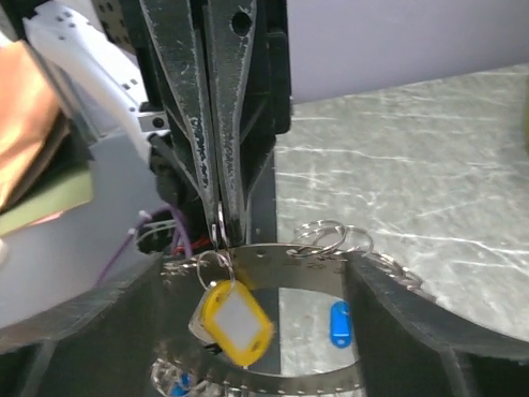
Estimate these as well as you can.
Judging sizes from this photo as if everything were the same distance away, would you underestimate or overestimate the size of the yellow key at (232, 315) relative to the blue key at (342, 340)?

overestimate

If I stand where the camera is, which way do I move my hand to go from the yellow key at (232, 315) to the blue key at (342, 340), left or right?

right

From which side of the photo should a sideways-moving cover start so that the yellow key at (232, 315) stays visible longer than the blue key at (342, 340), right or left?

right

